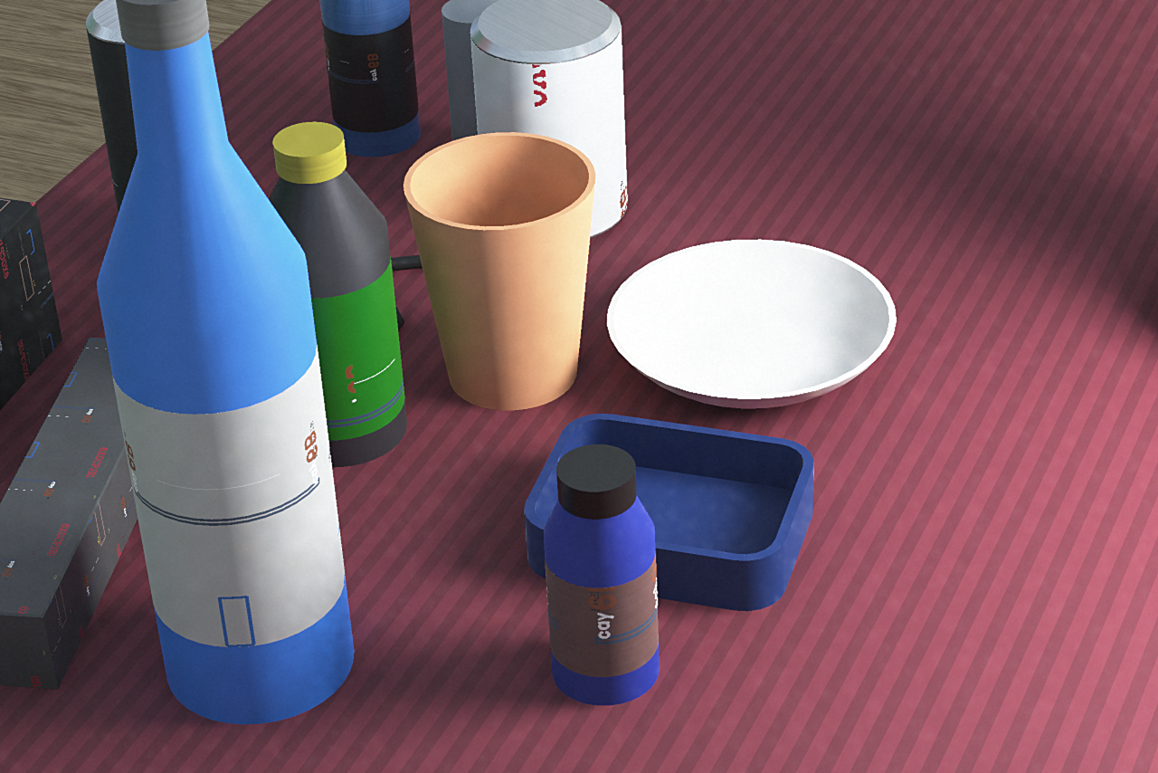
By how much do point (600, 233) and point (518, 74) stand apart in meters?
0.101

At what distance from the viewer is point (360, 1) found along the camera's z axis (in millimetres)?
1312

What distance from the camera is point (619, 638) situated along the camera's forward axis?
3.211 ft

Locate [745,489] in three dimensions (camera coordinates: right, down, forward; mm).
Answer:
(72, 45, 1103)

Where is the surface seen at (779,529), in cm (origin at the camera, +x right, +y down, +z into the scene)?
(8.2, 5.9, 104.1)

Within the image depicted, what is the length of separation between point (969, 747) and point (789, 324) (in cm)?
29.3

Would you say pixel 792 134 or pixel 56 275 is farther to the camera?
pixel 792 134

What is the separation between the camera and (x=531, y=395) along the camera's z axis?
116.0cm

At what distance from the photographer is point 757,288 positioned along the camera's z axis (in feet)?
4.008

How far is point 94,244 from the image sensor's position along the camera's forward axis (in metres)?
1.300

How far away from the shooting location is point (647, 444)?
43.76 inches

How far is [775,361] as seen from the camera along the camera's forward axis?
1180mm

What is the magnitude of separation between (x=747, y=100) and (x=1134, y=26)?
0.235m

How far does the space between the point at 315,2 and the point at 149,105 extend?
66.4 cm

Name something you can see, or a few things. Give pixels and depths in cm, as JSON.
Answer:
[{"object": "bowl", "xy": [751, 322], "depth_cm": 120.8}]

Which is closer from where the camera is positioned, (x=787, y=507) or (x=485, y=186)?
(x=787, y=507)

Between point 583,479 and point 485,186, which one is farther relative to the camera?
point 485,186

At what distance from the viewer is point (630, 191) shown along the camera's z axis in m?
1.321
